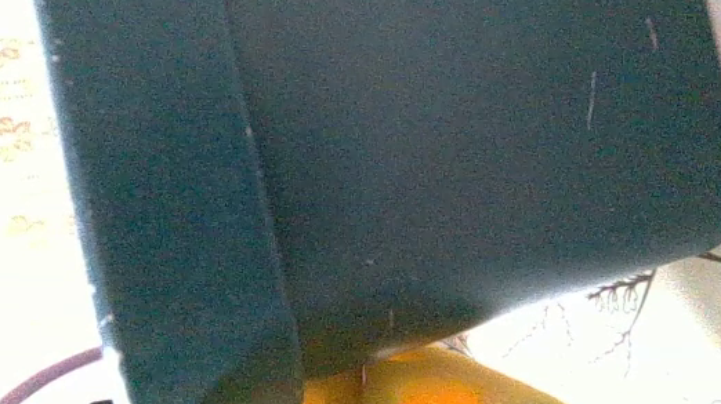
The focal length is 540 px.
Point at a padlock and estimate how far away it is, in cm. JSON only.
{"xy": [462, 66], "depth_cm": 6.1}
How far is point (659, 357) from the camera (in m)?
0.086
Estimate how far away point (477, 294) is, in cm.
6.2
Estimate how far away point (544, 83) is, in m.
0.063
